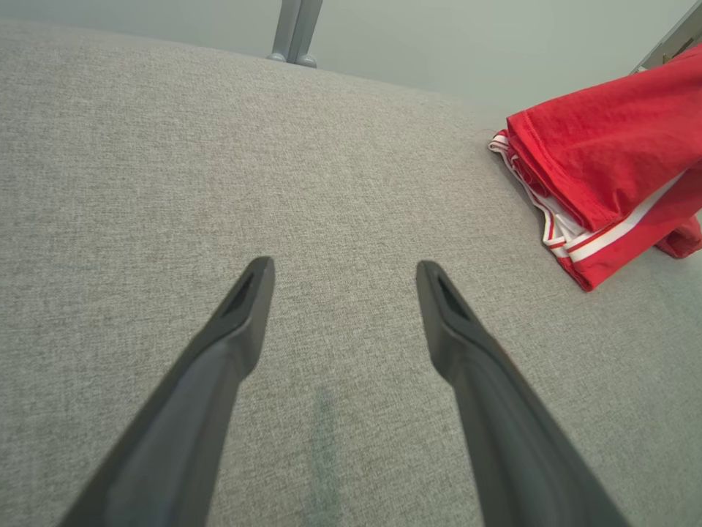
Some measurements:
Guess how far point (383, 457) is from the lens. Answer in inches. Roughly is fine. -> 6 inches.
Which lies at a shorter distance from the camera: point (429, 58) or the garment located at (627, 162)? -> The garment located at (627, 162).
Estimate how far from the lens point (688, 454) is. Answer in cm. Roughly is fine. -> 24 centimeters.
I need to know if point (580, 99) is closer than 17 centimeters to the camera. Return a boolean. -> False
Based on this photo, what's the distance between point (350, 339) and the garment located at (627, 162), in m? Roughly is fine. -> 0.28 meters.
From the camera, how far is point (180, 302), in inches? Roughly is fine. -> 6 inches.
